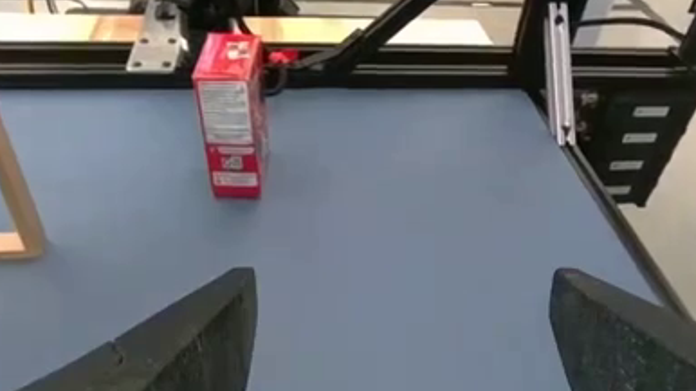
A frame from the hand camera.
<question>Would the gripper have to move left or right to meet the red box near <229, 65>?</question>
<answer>Going by the photo, left.</answer>
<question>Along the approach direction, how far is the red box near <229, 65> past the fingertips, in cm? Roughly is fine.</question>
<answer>34 centimeters in the pointing direction.</answer>
